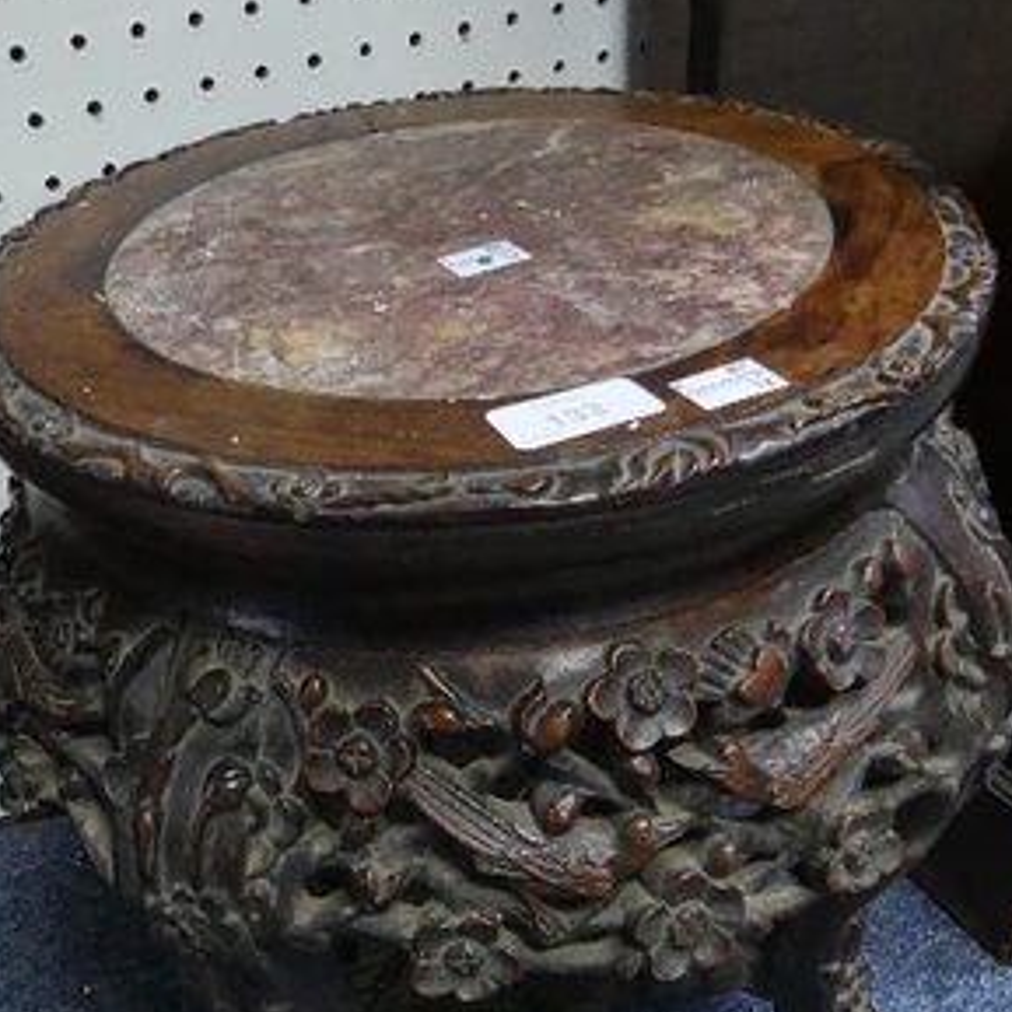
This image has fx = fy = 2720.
please estimate depth for the carved wooden plant stand Answer: 0.828 meters.
From this vantage point, how far off is the wooden rim of table top? Answer: 0.816 meters.
Can you estimate how far the wooden rim of table top at (439, 442) is from the pink marble inset at (463, 190)? Answer: 0.194 meters.
What distance is the pink marble inset from the camera at? Answer: 0.977 meters.
I need to know: is the spot at pixel (859, 260) over 0.7 meters from the camera? True or false? Answer: True.
Checking: how far is the spot at pixel (859, 260) from the carved wooden plant stand at (484, 590)? Answer: 0.182 meters.
